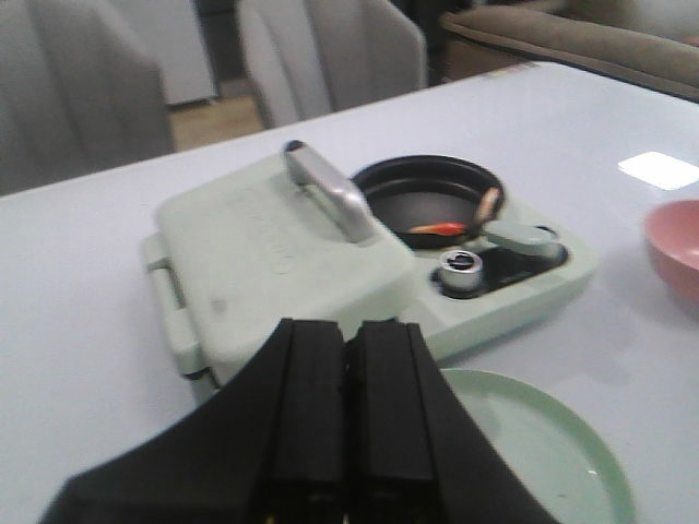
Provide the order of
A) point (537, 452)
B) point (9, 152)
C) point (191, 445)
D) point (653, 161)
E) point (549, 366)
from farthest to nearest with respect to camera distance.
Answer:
point (9, 152) > point (653, 161) > point (549, 366) > point (537, 452) > point (191, 445)

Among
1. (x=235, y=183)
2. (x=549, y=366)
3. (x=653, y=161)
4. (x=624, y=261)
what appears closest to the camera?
(x=549, y=366)

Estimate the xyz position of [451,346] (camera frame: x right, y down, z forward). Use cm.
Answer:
(8.0, 8.6, 42.4)

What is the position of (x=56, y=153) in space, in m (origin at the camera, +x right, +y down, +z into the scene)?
(-0.780, -0.224, 1.432)

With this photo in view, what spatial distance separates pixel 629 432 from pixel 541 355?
0.291 ft

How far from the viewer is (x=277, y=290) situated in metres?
0.381

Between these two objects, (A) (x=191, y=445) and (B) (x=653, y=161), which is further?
(B) (x=653, y=161)

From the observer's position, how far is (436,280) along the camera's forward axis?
0.456m

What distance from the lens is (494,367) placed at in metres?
0.453

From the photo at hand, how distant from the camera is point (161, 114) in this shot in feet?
4.563

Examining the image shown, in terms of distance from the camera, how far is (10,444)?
16.75 inches

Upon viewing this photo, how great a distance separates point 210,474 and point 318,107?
1.387 meters

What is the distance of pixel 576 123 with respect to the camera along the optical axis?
859mm

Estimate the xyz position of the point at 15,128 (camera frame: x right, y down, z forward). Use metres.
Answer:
(-0.835, -0.273, 1.347)

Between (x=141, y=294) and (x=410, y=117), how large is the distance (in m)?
0.557

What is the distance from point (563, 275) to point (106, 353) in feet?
1.368

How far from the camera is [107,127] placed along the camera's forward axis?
4.725 ft

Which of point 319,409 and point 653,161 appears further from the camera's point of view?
point 653,161

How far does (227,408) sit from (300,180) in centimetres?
40.8

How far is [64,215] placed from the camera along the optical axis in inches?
28.53

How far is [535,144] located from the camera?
0.806 metres

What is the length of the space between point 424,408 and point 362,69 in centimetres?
140.6
